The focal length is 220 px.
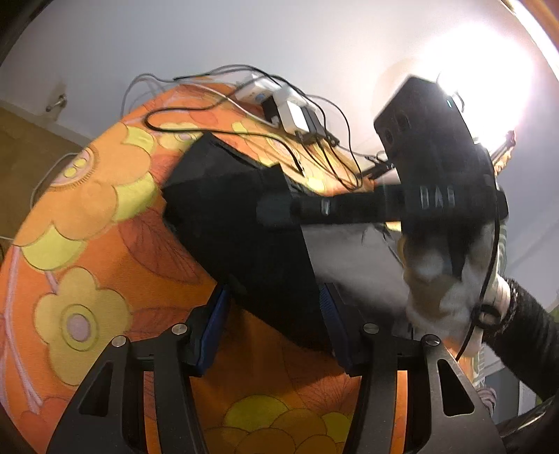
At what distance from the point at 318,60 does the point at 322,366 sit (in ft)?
1.622

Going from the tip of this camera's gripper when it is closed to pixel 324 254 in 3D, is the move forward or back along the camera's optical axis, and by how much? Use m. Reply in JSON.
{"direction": "forward", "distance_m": 0.077}

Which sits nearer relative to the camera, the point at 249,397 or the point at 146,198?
the point at 249,397

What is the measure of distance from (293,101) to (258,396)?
15.88 inches

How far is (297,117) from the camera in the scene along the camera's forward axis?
0.332 metres

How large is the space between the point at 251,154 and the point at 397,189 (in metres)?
0.207

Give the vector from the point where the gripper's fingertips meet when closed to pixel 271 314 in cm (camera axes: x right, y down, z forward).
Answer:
(-0.2, 2.2, 0.9)

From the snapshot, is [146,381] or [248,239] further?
[248,239]

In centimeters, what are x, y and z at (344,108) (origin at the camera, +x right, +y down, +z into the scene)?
(15.5, -27.8, 40.9)

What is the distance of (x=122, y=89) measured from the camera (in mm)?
346

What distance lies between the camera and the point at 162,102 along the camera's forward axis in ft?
0.730

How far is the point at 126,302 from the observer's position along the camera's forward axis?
0.318ft

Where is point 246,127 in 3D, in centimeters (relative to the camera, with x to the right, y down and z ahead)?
(-4.4, -15.5, 29.4)

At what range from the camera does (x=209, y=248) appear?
0.454 ft

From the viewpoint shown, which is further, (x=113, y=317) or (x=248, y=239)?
(x=248, y=239)

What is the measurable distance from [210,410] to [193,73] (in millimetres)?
539

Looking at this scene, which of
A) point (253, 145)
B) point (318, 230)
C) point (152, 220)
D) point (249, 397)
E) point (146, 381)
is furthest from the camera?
point (253, 145)

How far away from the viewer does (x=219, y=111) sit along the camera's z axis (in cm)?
28.3

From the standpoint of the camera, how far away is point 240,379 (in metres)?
0.107

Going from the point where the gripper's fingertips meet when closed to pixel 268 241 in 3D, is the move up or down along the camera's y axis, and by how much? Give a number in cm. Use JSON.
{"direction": "up", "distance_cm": 2.8}

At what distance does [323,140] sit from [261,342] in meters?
0.452

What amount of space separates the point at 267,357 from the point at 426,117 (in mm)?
193

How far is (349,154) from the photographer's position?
19.33 inches

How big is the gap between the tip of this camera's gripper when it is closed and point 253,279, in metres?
0.016

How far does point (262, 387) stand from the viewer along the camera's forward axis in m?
0.110

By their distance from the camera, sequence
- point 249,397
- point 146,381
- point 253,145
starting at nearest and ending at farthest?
point 146,381
point 249,397
point 253,145

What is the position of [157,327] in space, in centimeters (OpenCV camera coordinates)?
(-6.8, 5.5, 10.0)
